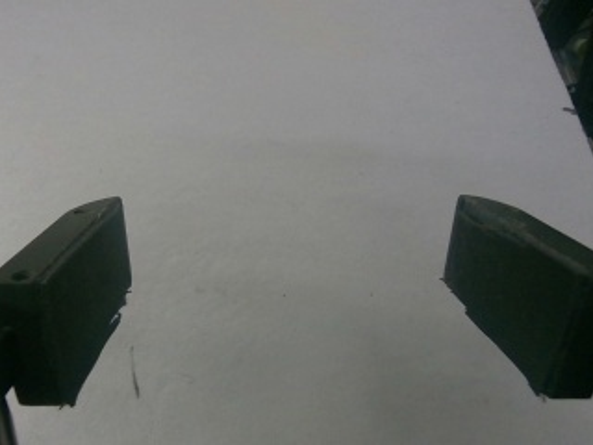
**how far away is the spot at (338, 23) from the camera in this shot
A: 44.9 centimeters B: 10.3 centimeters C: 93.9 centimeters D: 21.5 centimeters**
D: 21.5 centimeters

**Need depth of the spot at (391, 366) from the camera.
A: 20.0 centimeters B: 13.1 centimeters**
B: 13.1 centimeters

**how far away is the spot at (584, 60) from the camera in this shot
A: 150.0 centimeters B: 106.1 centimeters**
B: 106.1 centimeters

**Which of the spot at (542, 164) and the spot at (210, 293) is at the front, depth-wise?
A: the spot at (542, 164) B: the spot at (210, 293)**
B: the spot at (210, 293)

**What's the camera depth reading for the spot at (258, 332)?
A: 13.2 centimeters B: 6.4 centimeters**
A: 13.2 centimeters

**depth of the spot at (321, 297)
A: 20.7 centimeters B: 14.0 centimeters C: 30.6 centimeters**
B: 14.0 centimeters

